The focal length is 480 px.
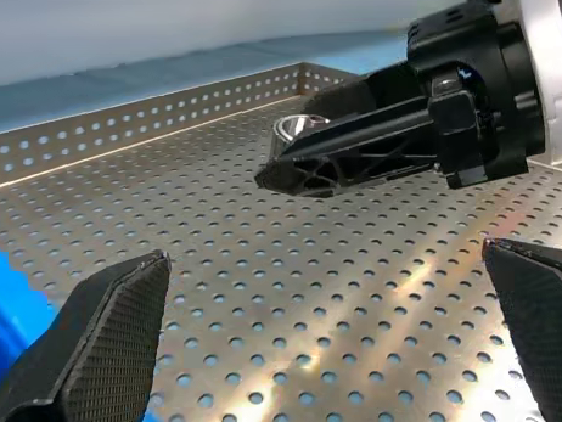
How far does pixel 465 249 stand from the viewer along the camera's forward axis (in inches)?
11.82

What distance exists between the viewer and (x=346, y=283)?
26.9cm

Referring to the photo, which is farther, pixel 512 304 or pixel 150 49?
pixel 150 49

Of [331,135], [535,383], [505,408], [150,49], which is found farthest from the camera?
[150,49]

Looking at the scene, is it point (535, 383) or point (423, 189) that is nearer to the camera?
point (535, 383)

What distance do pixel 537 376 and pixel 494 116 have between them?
0.274ft

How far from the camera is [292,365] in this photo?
0.219 meters

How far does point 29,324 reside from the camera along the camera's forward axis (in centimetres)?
15.4

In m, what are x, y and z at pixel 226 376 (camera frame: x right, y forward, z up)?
(-0.024, 0.214, -0.073)

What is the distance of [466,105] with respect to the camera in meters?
0.135

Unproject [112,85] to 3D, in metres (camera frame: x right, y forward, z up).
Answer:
(-0.203, 0.572, 0.151)

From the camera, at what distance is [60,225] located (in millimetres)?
310

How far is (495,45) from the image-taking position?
138 mm

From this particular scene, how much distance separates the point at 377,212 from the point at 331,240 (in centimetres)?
5.0

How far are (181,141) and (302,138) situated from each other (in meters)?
0.282

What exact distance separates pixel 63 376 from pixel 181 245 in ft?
0.770

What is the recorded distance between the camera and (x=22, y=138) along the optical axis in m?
0.376

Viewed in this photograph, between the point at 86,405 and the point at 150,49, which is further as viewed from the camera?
the point at 150,49

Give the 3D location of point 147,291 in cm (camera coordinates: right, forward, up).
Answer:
(-2.6, 9.3, -1.5)

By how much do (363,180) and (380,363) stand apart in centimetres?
10.5

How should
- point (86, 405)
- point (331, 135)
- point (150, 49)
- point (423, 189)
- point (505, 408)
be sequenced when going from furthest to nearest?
point (150, 49)
point (423, 189)
point (505, 408)
point (331, 135)
point (86, 405)

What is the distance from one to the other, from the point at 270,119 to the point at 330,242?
0.695 feet

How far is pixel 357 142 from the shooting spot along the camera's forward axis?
148 mm
